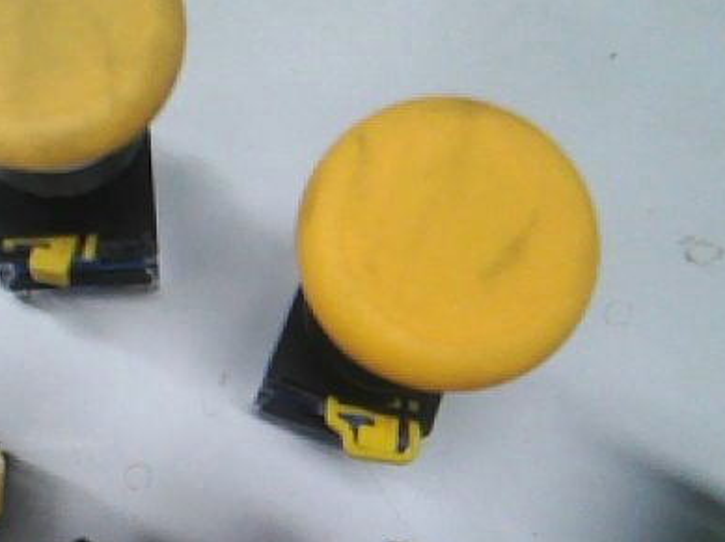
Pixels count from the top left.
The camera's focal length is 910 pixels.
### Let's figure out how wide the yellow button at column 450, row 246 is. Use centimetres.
3.7 cm

